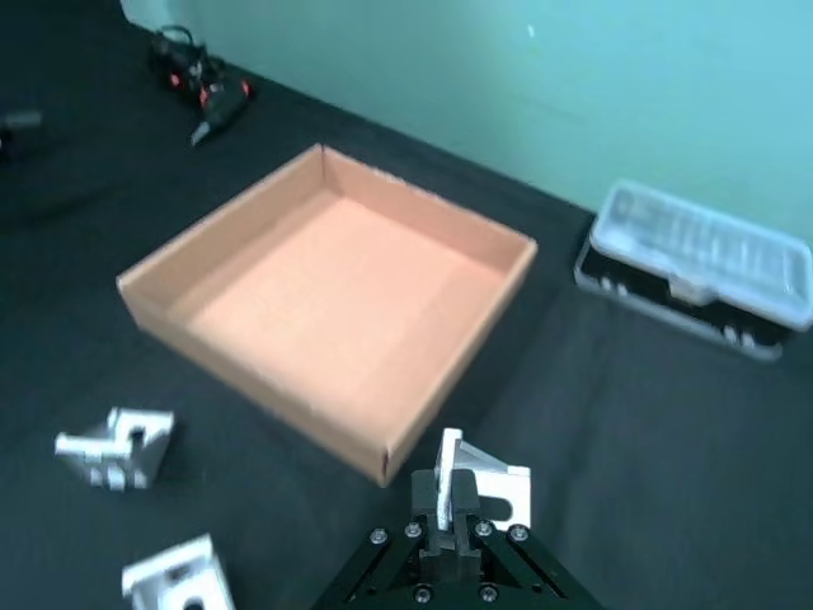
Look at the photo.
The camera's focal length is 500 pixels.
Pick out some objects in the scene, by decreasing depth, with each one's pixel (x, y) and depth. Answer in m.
black red tool: [181, 65], 0.506 m
clear plastic case: [705, 256], 0.366 m
brown cardboard box: [339, 295], 0.365 m

